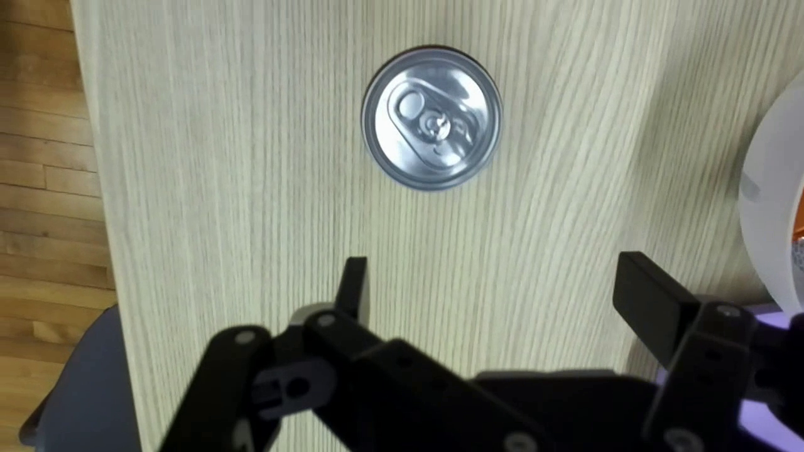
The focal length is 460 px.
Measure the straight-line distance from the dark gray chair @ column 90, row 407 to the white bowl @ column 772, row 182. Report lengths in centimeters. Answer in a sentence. Measured in 3D, the distance from the dark gray chair @ column 90, row 407 to the white bowl @ column 772, row 182 is 86.2 cm.
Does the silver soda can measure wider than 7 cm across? no
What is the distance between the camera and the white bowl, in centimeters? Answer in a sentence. The scene depth at the white bowl is 22.8 cm.
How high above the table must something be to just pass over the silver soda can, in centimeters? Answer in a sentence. The top of the silver soda can is 10.5 cm above the table.
